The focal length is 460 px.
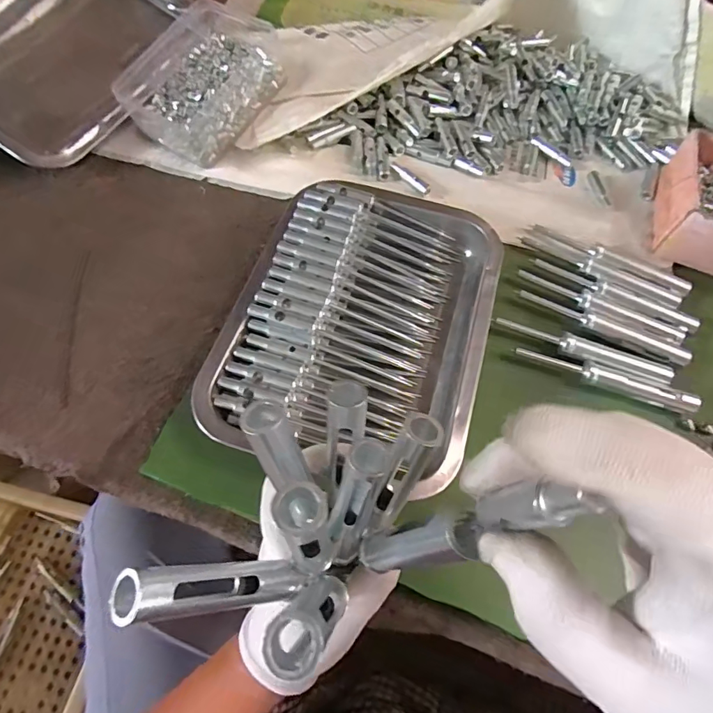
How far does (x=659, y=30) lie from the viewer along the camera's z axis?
511 mm

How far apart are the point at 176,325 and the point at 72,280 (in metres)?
0.100

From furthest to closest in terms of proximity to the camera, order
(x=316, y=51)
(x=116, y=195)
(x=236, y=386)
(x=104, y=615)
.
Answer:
(x=316, y=51) > (x=116, y=195) > (x=104, y=615) > (x=236, y=386)

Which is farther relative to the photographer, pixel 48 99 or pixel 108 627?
pixel 48 99

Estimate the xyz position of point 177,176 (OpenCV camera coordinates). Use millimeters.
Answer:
(-179, -180, 463)

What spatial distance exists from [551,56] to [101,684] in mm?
756

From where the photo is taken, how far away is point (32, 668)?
72.2 cm

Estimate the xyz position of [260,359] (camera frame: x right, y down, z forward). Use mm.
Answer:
(-69, 2, 333)

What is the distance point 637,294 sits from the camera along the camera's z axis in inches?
16.06

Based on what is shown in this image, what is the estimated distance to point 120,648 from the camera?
379 mm

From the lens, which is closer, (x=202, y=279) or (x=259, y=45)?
(x=202, y=279)

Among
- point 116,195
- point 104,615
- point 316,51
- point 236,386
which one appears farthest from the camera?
point 316,51

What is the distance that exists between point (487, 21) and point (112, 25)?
413 millimetres

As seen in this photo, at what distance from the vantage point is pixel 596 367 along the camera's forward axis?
1.216 feet

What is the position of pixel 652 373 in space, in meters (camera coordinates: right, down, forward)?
(0.238, 0.014, 0.372)

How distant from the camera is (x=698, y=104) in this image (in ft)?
1.738

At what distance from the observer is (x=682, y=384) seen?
377 mm

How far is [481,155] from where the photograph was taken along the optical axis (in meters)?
0.479

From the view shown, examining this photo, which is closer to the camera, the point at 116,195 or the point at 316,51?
the point at 116,195

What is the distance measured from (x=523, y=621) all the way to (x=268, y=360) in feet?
0.793

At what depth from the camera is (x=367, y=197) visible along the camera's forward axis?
0.405 meters

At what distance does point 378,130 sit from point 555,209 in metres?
0.199

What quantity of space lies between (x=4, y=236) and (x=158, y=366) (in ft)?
0.648
